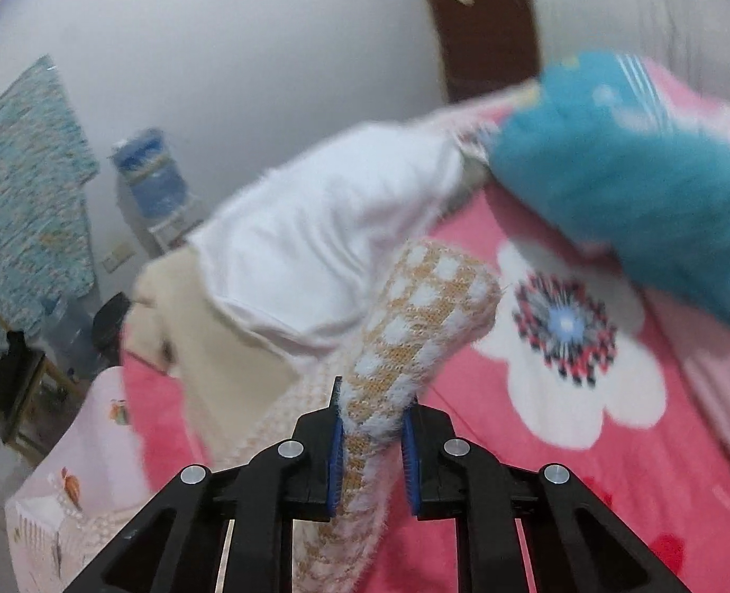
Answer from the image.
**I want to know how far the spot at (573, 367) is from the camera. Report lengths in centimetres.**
Approximately 22.9 cm.

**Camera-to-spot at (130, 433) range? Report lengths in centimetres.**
Estimated at 30.3 cm.

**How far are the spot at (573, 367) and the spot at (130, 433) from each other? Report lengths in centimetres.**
roughly 48.7 cm

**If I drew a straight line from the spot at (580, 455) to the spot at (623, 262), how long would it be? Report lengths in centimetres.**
20.6 cm or so.

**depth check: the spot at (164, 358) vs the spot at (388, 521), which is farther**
The spot at (164, 358) is the farther one.

